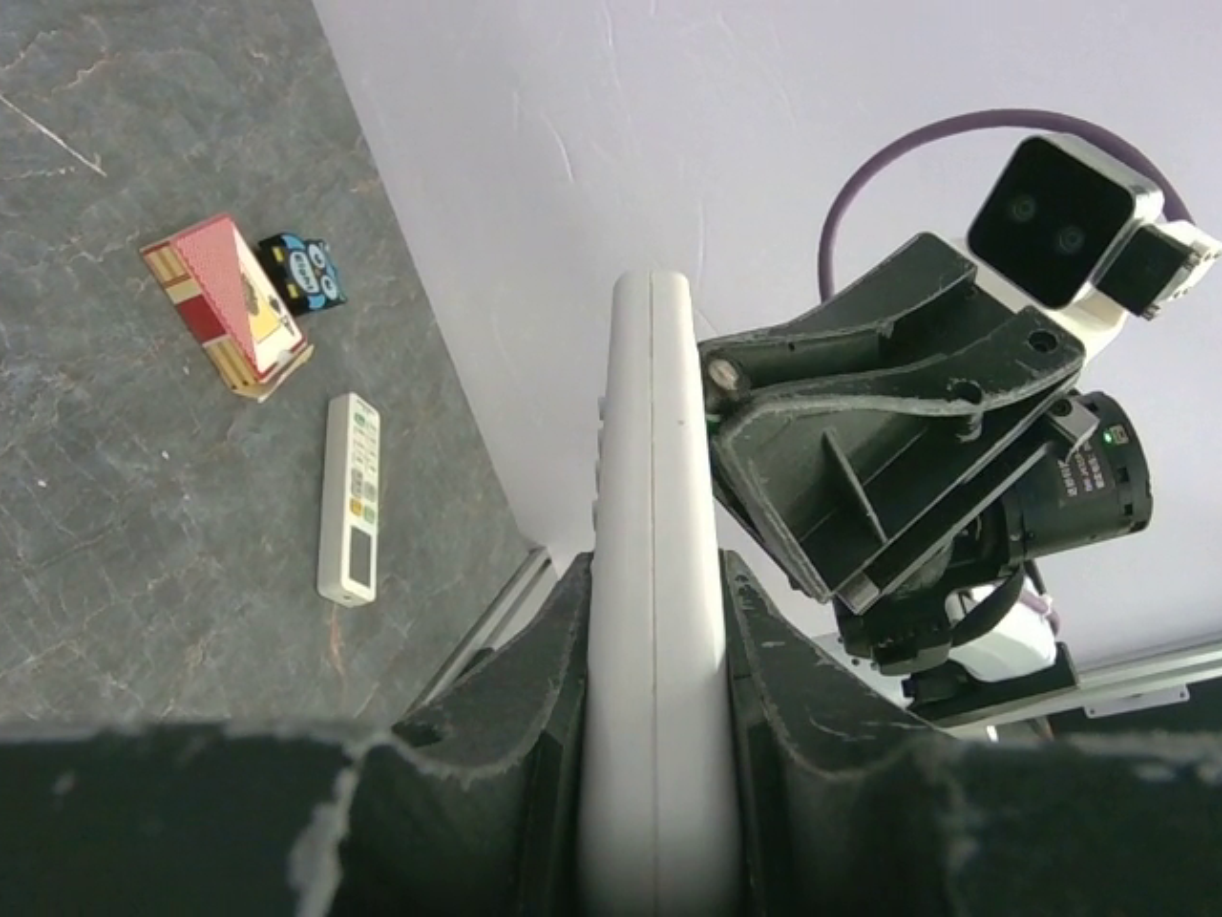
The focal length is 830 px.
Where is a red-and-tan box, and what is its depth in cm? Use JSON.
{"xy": [201, 262], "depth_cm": 46.4}
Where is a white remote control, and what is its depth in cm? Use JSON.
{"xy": [346, 568], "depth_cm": 51.6}
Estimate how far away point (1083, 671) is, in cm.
84.3
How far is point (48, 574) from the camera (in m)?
0.347
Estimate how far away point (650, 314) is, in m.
0.157
